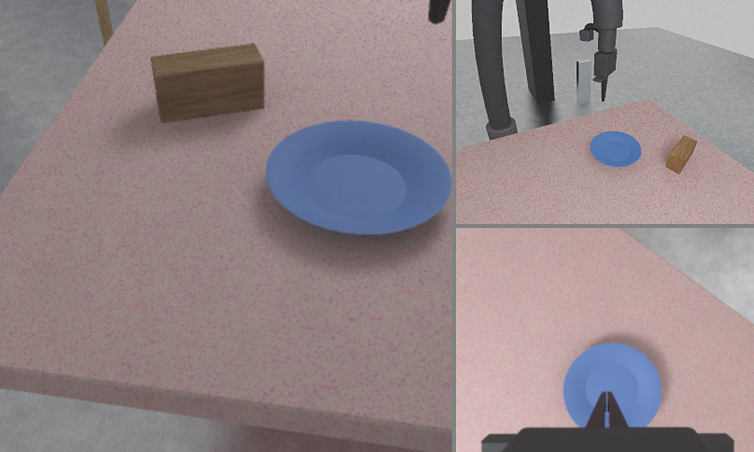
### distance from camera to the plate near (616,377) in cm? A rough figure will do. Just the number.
32

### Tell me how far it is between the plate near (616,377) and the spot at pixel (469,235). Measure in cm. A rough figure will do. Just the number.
33

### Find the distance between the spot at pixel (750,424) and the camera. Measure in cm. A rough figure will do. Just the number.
32

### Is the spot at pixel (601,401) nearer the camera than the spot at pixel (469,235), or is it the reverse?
spot at pixel (601,401)

